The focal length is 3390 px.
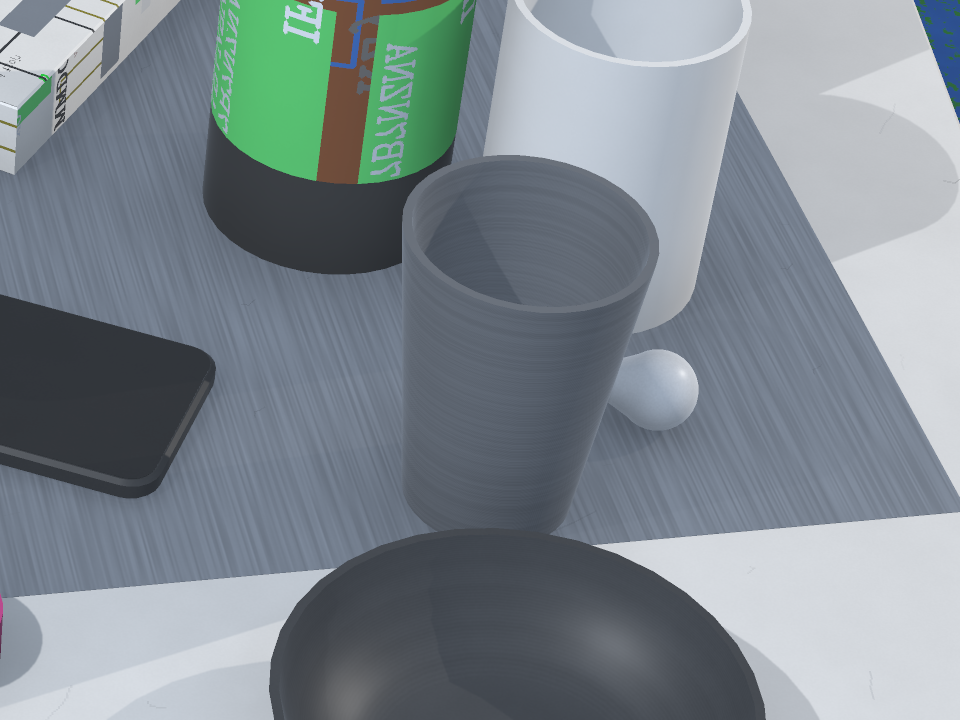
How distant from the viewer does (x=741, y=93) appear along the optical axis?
1.321 metres

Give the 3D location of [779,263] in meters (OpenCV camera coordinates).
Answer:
(0.109, -0.035, 1.238)

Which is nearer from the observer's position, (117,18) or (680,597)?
(680,597)

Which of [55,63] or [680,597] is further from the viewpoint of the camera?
[55,63]

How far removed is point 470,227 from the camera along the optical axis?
3.575 ft

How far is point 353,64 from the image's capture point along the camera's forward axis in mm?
1142

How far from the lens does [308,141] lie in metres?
1.163

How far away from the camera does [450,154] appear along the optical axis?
3.955 ft

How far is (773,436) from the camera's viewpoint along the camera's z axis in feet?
3.807

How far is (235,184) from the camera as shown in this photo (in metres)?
1.191

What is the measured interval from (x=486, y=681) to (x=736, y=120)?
338 mm

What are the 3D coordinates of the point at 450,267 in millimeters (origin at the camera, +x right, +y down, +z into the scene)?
(-10, -30, 1094)

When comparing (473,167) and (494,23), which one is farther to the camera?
(494,23)

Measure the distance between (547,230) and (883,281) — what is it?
0.628ft

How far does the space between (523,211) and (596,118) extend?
2.31 inches

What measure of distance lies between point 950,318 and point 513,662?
26.2cm

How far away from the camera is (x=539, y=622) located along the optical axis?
3.456 feet
